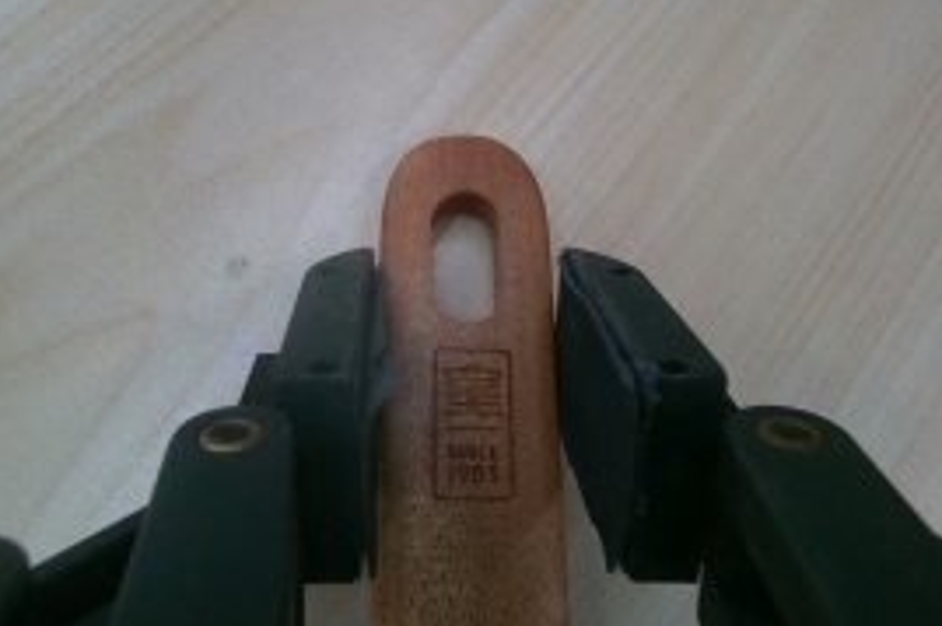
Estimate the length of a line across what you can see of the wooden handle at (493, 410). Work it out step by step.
Physical span ≈ 1.9 cm
Endpoints: (386, 410), (555, 410)
Span in the image = 555 - 386 = 169 px
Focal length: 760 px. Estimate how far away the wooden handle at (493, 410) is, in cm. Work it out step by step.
Depth = focal length × physical span / span in the image = 760 × 1.9 / 169 = 8.5 cm
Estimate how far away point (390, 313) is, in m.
0.09
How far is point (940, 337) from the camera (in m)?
0.12
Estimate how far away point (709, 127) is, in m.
0.13
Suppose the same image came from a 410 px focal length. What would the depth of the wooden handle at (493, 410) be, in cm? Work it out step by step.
Depth = focal length × physical span / span in the image = 410 × 1.9 / 169 = 4.6 cm
